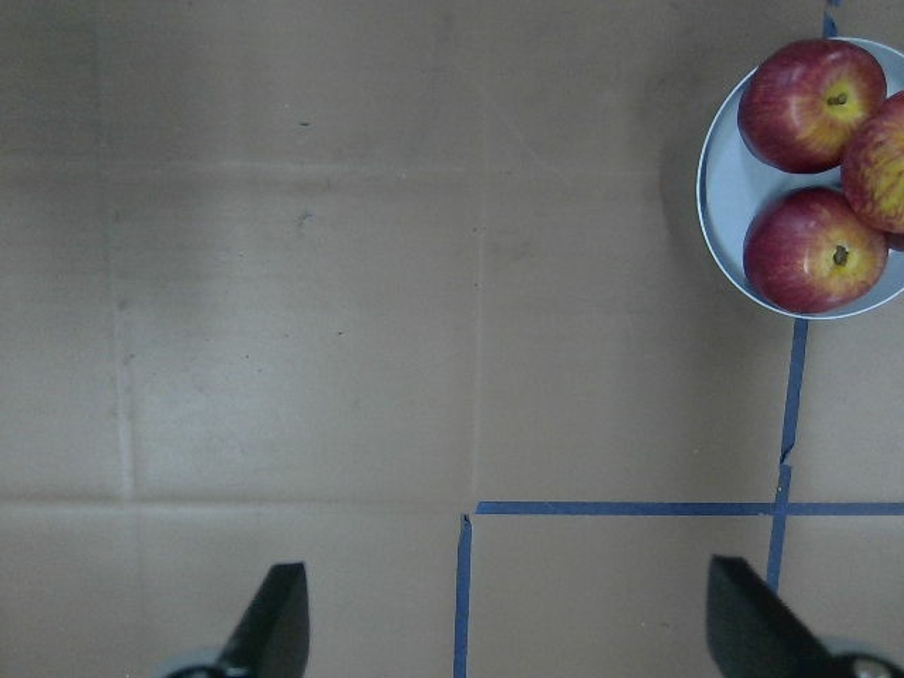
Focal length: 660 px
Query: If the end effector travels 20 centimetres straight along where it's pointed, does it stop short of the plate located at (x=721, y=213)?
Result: Yes.
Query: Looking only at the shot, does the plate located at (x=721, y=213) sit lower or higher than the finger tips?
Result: In the shot, the plate located at (x=721, y=213) appears higher than the finger tips.
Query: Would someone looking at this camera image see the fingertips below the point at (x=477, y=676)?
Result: No.
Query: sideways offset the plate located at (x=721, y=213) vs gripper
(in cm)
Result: 16.8 centimetres to the right, roughly.
